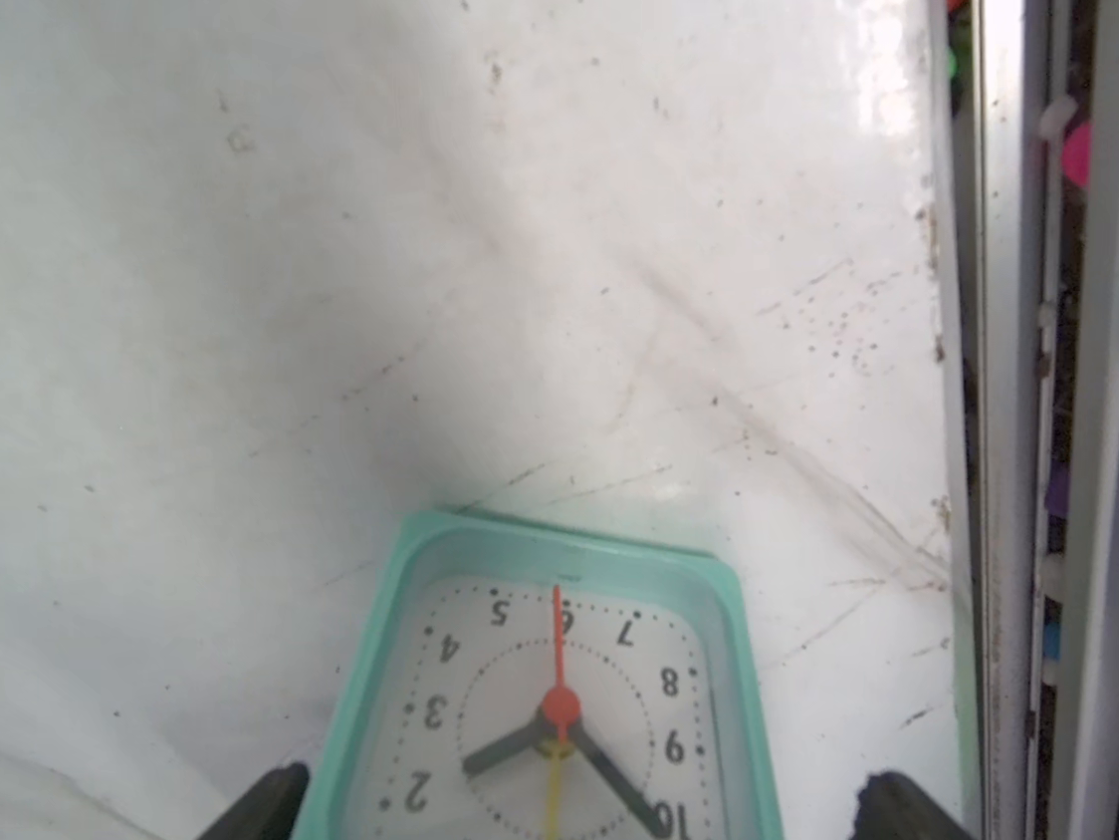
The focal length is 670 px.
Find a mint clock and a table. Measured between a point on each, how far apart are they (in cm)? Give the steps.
Mint clock: pixel (536, 668), depth: about 9.9 cm
Table: pixel (69, 255), depth: about 9.8 cm
Difference in the image plane: about 8.9 cm
Depth difference = 9.9 - 9.8 = 0.1 cm
Total distance = sqrt(difference in the image plane^2 + depth difference^2) = sqrt(8.9^2 + 0.1^2) = 8.9 cm
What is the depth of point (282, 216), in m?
0.095
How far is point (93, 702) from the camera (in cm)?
14.6
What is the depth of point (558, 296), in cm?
10.1
